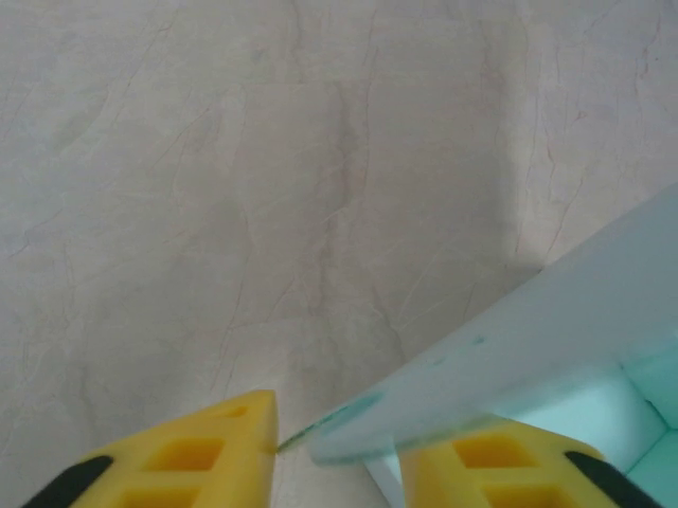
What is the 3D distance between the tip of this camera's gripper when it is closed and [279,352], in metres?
0.111

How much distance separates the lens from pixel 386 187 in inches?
9.65

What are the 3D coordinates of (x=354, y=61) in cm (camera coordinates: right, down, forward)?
(1.4, -13.1, 27.9)

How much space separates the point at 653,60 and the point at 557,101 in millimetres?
113

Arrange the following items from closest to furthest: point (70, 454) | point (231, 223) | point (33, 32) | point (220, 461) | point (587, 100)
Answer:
point (220, 461)
point (70, 454)
point (231, 223)
point (33, 32)
point (587, 100)

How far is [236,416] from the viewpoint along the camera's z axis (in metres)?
0.077

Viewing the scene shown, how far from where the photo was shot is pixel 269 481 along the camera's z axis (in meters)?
0.072

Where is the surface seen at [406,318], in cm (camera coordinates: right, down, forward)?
(3.8, 3.3, 21.7)

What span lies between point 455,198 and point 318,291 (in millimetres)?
103

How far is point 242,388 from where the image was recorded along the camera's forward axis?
0.191 m

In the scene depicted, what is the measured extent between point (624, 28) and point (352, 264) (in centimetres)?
32.7

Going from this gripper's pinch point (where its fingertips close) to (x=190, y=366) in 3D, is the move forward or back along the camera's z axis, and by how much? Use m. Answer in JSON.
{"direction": "forward", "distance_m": 0.098}

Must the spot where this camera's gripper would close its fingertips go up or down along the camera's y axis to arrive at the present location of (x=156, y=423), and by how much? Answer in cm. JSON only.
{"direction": "down", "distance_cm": 3.8}

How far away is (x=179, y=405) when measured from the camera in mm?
184

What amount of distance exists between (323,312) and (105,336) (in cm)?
10.2

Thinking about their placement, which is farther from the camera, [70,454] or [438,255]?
[438,255]

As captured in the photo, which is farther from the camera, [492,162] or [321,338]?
[492,162]

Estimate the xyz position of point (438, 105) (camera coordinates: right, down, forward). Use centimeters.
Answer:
(7.0, -10.0, 27.7)

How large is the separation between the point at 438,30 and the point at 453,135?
96 millimetres

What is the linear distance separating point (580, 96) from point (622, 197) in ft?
0.277

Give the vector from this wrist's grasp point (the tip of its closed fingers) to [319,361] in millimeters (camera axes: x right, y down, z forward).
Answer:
(-7, 16, 108)

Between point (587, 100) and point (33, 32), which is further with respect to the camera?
point (587, 100)

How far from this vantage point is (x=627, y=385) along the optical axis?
21.6cm

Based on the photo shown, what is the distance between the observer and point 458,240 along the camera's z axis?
0.240 m

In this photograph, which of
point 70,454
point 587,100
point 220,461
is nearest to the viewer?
point 220,461

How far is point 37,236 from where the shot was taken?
0.201 m

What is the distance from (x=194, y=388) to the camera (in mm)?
188
